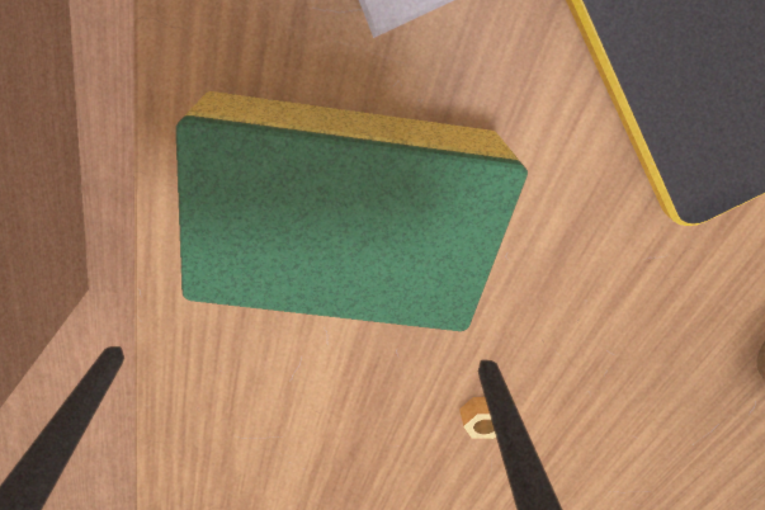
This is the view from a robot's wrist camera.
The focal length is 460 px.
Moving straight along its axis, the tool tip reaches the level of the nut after 7.9 cm.
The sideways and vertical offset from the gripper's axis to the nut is 7.5 cm to the right and 11.8 cm down.
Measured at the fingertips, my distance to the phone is 14.8 cm.
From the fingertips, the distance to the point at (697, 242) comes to 17.7 cm.
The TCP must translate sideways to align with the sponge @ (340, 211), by 0.8 cm to the right.
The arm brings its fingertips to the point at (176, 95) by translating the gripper 5.0 cm to the left, 3.9 cm up and 8.2 cm forward.
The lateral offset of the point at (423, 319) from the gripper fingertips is 3.8 cm to the right.
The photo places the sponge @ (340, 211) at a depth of 14.3 cm.
